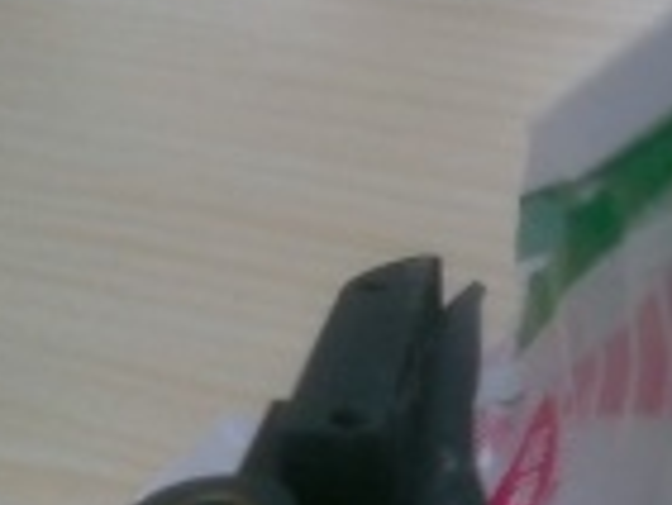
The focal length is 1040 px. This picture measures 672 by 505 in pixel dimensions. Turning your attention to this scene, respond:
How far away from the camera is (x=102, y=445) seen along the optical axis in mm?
252

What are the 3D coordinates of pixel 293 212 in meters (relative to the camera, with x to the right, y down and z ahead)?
(-0.011, -0.012, 0.305)

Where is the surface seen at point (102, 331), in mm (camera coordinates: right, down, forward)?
(-58, 20, 281)

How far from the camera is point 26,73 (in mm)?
385

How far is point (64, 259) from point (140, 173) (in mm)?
40

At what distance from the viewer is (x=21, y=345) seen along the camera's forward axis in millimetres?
282

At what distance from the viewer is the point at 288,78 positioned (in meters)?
0.36

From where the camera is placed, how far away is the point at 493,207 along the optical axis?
292 mm

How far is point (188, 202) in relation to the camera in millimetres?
315

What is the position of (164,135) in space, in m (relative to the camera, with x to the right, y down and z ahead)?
(-0.052, -0.037, 0.344)

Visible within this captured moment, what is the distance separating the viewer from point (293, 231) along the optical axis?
298 millimetres

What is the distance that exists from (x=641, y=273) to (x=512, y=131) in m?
0.22

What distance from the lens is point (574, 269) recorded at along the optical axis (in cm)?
11.1

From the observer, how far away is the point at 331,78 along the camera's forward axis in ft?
1.16
